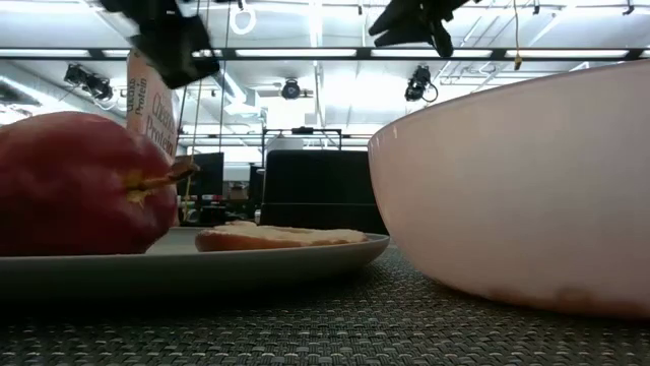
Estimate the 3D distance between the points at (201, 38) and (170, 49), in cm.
4.4
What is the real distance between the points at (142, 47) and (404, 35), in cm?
34.6
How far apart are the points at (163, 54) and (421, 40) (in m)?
0.357
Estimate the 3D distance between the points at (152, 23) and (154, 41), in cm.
2.8
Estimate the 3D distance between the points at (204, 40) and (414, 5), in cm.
27.1
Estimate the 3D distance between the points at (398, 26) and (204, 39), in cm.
30.1
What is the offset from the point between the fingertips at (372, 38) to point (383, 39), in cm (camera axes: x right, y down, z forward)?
1.6, 0.0, 0.3
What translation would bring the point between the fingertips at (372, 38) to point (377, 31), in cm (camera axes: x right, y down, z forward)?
0.4, -0.1, -1.9
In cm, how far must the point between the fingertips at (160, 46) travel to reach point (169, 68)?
2.0
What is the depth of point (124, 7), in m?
0.187
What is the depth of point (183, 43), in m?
0.240
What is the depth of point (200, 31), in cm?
27.1
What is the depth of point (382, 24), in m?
0.445
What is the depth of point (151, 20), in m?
0.268
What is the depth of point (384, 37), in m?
0.476
